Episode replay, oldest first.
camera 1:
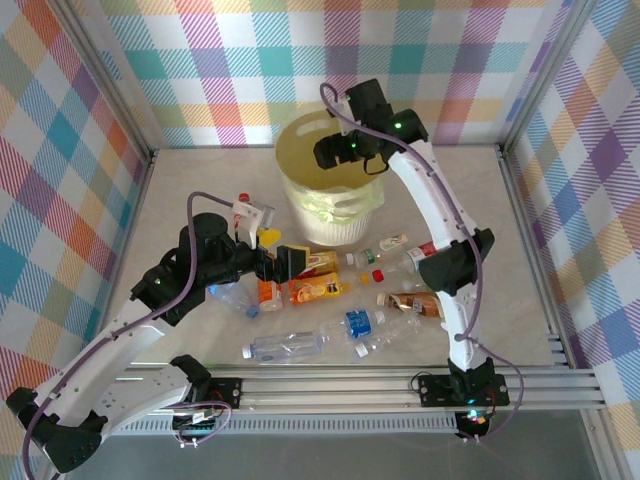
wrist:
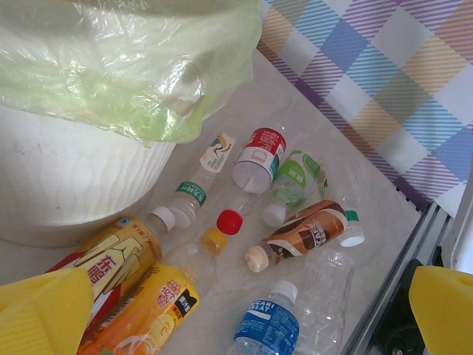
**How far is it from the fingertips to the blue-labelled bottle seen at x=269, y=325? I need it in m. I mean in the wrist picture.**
0.272

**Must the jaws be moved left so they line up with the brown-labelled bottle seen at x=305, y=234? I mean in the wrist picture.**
no

